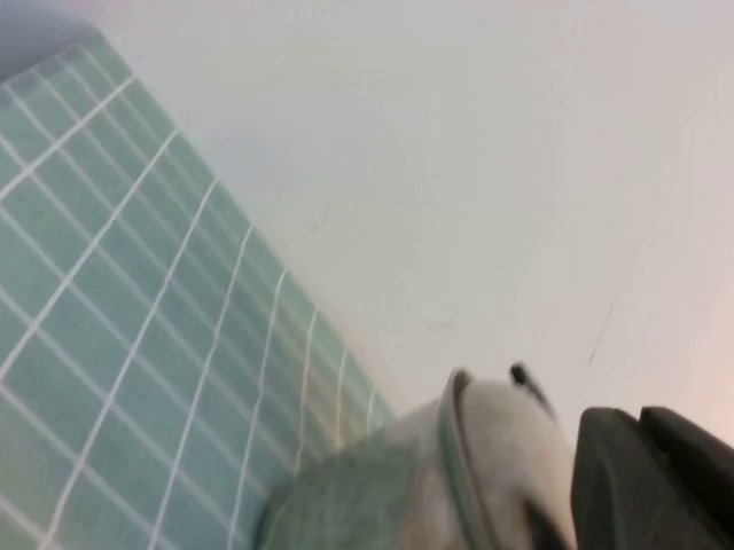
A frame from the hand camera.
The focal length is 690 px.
[INFO] the lid located at x=505, y=460 z-depth: 355 millimetres
[INFO] the spot at pixel x=510, y=281 depth value: 652 millimetres
[INFO] nearer of the spot at pixel x=357, y=225 and the spot at pixel x=395, y=26: the spot at pixel x=395, y=26
